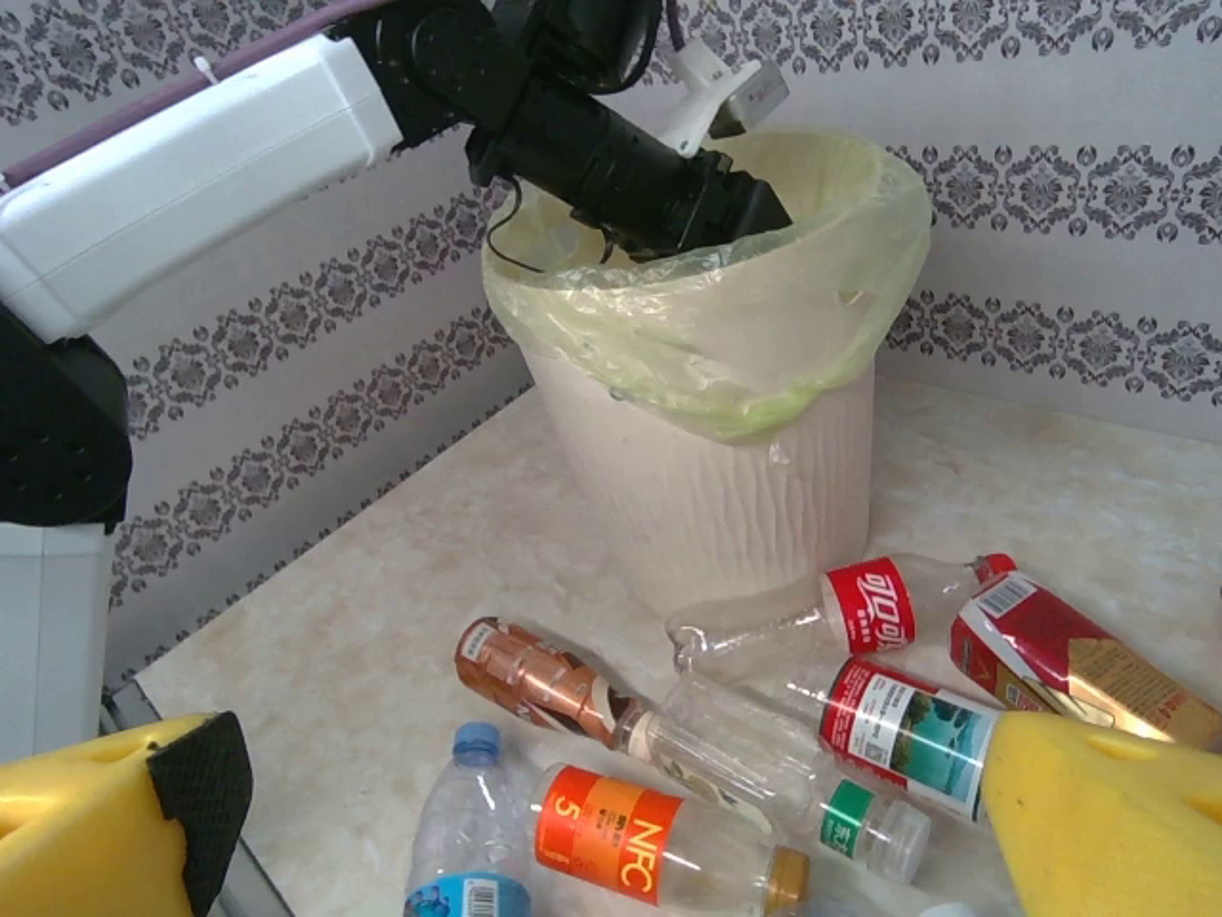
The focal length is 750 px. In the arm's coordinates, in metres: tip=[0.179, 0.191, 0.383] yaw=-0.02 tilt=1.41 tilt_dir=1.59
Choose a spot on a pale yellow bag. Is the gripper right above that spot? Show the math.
Pale yellow bag: at (764, 325)
Going straight down, the gripper lands: below the picture
Gap right in the picture ≈ 0.061 m
Gap up in the picture ≈ 0.315 m
Picture right, in the arm's axes = (cos(yaw), sin(yaw)) = (cos(-0.02), sin(-0.02)) = (1.000, -0.020)
Picture up, in the arm's axes = (-sin(yaw), cos(yaw)) = (0.020, 1.000)
Move = gap right · picture right + gap up · picture up = 0.061 · (1.000, -0.020) + 0.315 · (0.020, 1.000) = (0.067, 0.314) m
Target = tip + move = (0.179, 0.191) + (0.067, 0.314) = (0.246, 0.505) m
Length of the move = √(0.067² + 0.314²) = 0.321 m
Lined up (within 0.02 m)? 0.321 ≥ 0.02, so no
